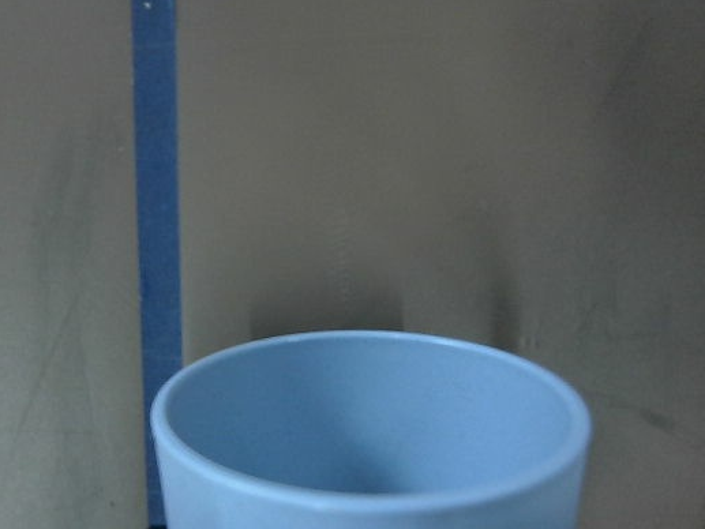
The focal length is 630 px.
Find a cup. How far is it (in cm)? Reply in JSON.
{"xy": [370, 483], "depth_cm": 16.2}
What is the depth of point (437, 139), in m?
0.156
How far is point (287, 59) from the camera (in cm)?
15.2
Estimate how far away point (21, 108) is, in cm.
15.0
